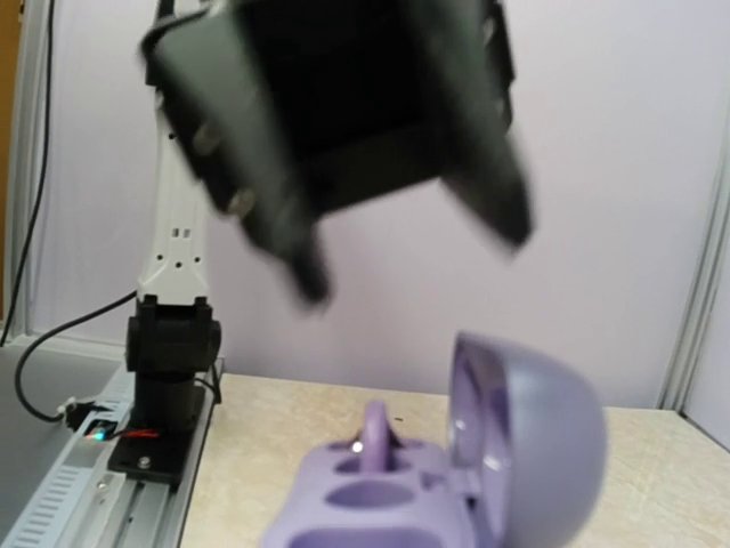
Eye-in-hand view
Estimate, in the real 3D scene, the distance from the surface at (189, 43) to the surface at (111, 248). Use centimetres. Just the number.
69.3
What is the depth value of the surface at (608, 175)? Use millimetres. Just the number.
817
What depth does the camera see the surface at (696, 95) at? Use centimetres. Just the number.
80.6
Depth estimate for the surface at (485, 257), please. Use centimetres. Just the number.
82.0
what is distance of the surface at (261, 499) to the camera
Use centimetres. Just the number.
50.1
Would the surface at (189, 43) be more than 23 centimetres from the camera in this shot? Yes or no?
No
